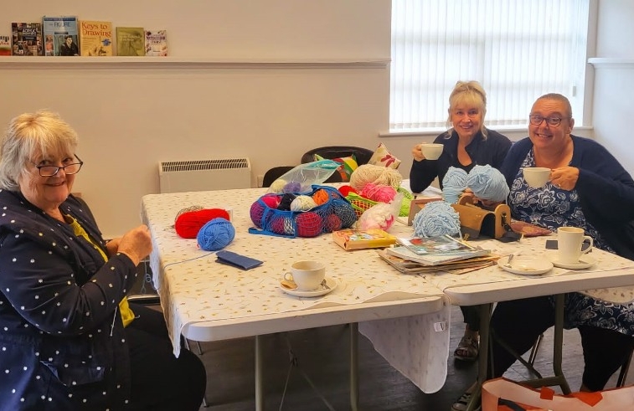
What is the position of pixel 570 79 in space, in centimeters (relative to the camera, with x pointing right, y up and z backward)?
(218, 108, -533)

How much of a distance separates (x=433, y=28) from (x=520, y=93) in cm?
97

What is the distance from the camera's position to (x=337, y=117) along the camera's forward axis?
4.63 metres

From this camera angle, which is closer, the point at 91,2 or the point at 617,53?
the point at 91,2

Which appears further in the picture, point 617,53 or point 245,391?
point 617,53

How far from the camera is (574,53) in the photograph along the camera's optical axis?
528 centimetres

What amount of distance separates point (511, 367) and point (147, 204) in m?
1.74

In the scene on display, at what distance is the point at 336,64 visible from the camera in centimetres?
455

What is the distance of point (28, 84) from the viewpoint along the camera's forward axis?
3965 mm

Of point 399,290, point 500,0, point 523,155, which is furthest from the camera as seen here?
point 500,0

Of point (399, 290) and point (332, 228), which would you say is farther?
point (332, 228)

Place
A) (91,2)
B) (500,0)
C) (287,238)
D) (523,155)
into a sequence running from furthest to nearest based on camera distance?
(500,0), (91,2), (523,155), (287,238)

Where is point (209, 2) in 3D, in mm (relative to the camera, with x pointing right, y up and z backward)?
(-728, 1376, -4211)

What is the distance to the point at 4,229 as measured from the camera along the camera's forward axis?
144 cm

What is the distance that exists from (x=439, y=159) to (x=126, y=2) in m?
2.40

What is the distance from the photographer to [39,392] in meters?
1.49

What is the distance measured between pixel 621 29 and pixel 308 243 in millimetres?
4223

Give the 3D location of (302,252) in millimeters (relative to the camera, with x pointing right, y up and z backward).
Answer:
(-43, -142, -1876)

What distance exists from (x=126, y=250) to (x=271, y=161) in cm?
291

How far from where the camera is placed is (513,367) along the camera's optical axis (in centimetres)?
276

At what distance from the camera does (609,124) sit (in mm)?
5238

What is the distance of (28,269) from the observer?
1427 mm

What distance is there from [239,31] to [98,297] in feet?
10.3
